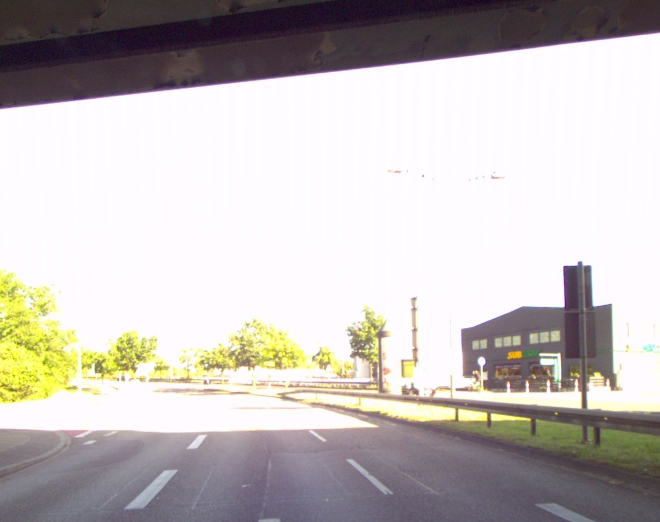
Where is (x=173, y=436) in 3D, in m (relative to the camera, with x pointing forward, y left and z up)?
(15.18, 5.22, -5.71)

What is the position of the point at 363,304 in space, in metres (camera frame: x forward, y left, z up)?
(56.58, -3.65, -5.19)

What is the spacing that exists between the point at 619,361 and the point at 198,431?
126ft

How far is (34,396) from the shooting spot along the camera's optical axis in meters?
42.9

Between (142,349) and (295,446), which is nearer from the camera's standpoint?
(295,446)

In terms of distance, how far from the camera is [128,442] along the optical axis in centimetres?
1405

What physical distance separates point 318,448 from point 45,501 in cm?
632

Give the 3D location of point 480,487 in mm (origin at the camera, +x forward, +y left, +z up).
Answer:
(6906, -2237, -3315)

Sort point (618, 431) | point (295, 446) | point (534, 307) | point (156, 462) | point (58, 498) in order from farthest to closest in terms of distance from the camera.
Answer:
1. point (534, 307)
2. point (295, 446)
3. point (156, 462)
4. point (618, 431)
5. point (58, 498)

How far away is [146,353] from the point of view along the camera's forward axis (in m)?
52.9

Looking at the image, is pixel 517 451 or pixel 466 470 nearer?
pixel 466 470

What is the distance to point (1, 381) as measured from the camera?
140ft

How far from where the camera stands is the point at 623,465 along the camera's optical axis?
741 cm

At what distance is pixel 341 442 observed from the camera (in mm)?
12239

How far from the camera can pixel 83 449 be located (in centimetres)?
1259

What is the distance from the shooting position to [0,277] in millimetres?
52359

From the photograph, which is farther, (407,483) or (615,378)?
(615,378)

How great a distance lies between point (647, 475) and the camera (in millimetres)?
6715

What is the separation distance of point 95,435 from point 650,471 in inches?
641

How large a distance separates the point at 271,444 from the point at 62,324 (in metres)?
52.9

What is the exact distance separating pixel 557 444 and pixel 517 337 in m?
44.6

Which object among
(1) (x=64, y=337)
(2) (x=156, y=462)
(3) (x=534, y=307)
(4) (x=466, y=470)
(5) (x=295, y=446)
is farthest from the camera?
(1) (x=64, y=337)

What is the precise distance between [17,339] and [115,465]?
48.0 m
